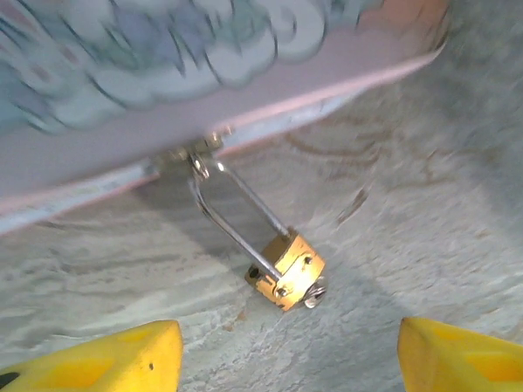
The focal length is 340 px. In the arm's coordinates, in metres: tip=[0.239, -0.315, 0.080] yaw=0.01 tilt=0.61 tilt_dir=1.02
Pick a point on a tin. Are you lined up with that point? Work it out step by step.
Tin: at (175, 79)
Where the gripper would land if lowered straight down: (236, 296)
Offset right in the image ≈ -0.030 m
Offset up in the image ≈ 0.063 m
Image right, in the arm's axes = (cos(yaw), sin(yaw)) = (cos(0.01), sin(0.01)) = (1.000, 0.010)
Image up, in the arm's axes = (-sin(yaw), cos(yaw)) = (-0.010, 1.000)
Move = offset right × image right + offset up × image up = -0.030 × (1.000, 0.010) + 0.063 × (-0.010, 1.000) = (-0.031, 0.063) m
Goal = tip + move = (0.239, -0.315) + (-0.031, 0.063) = (0.208, -0.252) m
Distance to move = √((-0.031)² + 0.063²) = 0.070 m
Lined up (within 0.02 m)? 0.070 ≥ 0.02, so no
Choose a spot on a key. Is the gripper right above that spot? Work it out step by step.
Key: at (313, 295)
Where the gripper would land if lowered straight down: (236, 296)
Offset right in the image ≈ 0.037 m
Offset up in the image ≈ -0.001 m
Image right, in the arm's axes = (cos(yaw), sin(yaw)) = (cos(0.01), sin(0.01)) = (1.000, 0.010)
Image up, in the arm's axes = (-sin(yaw), cos(yaw)) = (-0.010, 1.000)
Move = offset right × image right + offset up × image up = 0.037 × (1.000, 0.010) + (-0.001) × (-0.010, 1.000) = (0.037, -0.001) m
Goal = tip + move = (0.239, -0.315) + (0.037, -0.001) = (0.276, -0.316) m
Distance to move = √(0.037² + (-0.001)²) = 0.037 m
Lined up (within 0.02 m)? 0.037 ≥ 0.02, so no
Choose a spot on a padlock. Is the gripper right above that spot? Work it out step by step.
Padlock: at (286, 269)
Where the gripper would land if lowered straight down: (236, 296)
Offset right in the image ≈ 0.017 m
Offset up in the image ≈ 0.013 m
Image right, in the arm's axes = (cos(yaw), sin(yaw)) = (cos(0.01), sin(0.01)) = (1.000, 0.010)
Image up, in the arm's axes = (-sin(yaw), cos(yaw)) = (-0.010, 1.000)
Move = offset right × image right + offset up × image up = 0.017 × (1.000, 0.010) + 0.013 × (-0.010, 1.000) = (0.017, 0.013) m
Goal = tip + move = (0.239, -0.315) + (0.017, 0.013) = (0.256, -0.302) m
Distance to move = √(0.017² + 0.013²) = 0.021 m
Lined up (within 0.02 m)? 0.021 ≥ 0.02, so no
